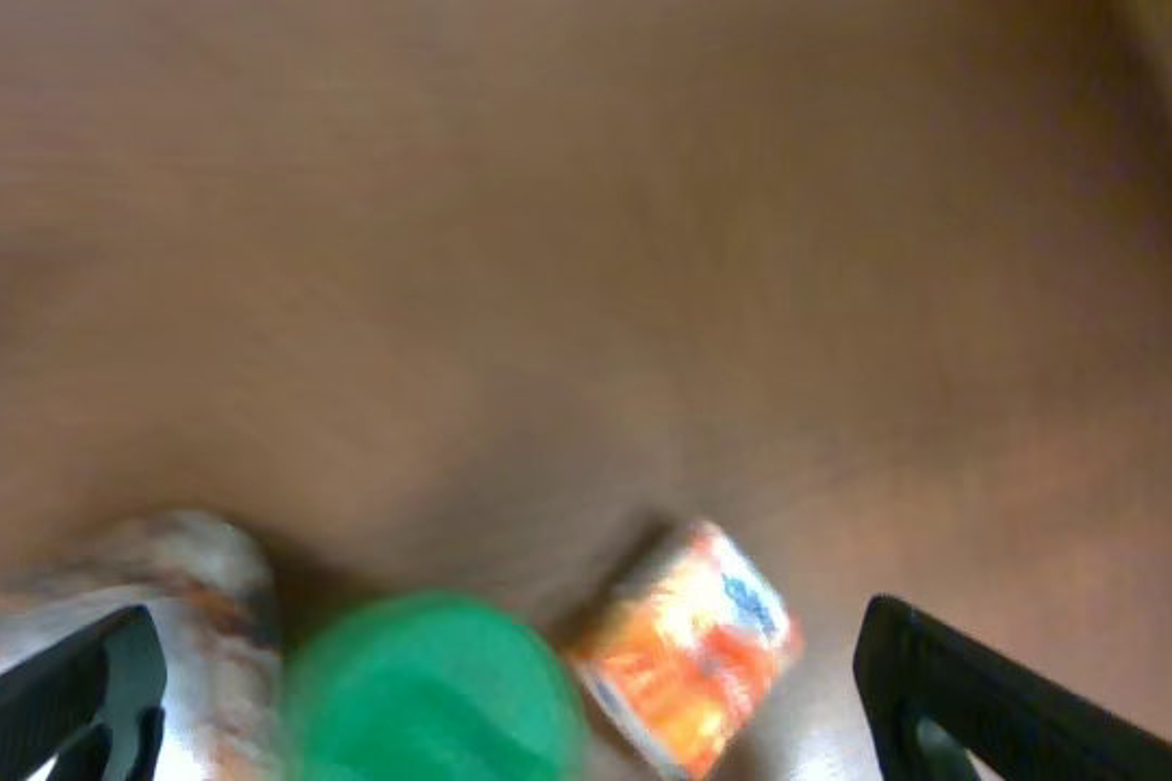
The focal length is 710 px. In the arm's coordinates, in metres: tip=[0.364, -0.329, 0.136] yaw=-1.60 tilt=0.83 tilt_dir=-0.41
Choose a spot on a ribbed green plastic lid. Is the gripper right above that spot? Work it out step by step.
Ribbed green plastic lid: pixel (428, 693)
Where the gripper would land: (401, 629)
Gap right in the picture ≈ 0.006 m
Gap up in the picture ≈ -0.012 m
Picture right, in the arm's axes = (cos(yaw), sin(yaw)) = (cos(-1.60), sin(-1.60)) = (-0.029, -1.000)
Picture up, in the arm's axes = (-sin(yaw), cos(yaw)) = (1.000, -0.029)
Move = gap right * picture right + gap up * picture up = 0.006 * (-0.029, -1.000) + (-0.012) * (1.000, -0.029) = (-0.012, -0.006) m
Goal = tip + move = (0.364, -0.329) + (-0.012, -0.006) = (0.352, -0.335) m
Length of the move = sqrt((-0.012)^2 + (-0.006)^2) = 0.013 m
Lined up (within 0.02 m)? 0.013 < 0.02, so yes
